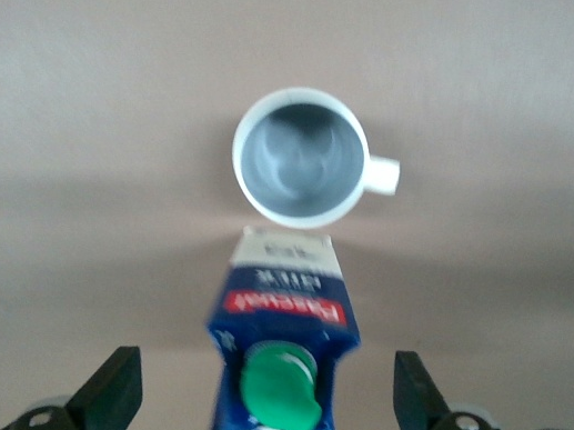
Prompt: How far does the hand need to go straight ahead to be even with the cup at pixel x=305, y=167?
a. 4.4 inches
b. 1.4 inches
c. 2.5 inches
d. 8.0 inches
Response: d.

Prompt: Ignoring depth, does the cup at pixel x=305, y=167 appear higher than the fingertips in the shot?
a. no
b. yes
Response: b.

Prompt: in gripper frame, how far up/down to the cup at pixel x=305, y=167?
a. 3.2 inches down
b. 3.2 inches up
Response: b.

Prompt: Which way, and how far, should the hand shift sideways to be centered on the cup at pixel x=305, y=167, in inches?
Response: 0.7 inches to the right.

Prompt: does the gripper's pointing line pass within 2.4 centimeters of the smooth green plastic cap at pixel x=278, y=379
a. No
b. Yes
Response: b.

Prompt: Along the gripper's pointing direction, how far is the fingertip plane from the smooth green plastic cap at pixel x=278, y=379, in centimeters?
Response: 1.5 centimeters.

